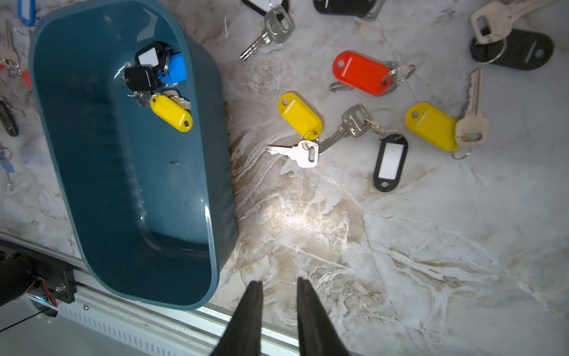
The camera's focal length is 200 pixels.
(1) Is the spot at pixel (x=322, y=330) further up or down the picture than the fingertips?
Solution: down
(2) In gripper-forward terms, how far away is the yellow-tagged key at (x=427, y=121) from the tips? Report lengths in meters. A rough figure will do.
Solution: 0.10m
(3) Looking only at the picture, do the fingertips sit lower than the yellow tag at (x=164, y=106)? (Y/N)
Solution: Y
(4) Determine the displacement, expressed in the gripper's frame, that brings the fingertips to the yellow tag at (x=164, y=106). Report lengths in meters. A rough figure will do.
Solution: 0.12m left / 0.06m up / 0.15m forward
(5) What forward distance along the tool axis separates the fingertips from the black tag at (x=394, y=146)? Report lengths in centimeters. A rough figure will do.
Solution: 10cm
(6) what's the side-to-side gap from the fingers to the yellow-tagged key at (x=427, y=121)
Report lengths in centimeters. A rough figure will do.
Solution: 12cm right
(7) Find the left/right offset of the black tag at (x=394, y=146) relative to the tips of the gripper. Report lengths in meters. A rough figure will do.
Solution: 0.10m right
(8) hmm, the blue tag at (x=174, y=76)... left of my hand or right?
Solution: left
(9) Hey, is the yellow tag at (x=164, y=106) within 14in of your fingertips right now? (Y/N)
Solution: Y
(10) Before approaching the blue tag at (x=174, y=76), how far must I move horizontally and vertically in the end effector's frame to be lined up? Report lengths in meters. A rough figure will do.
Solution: 0.11m left / 0.08m up
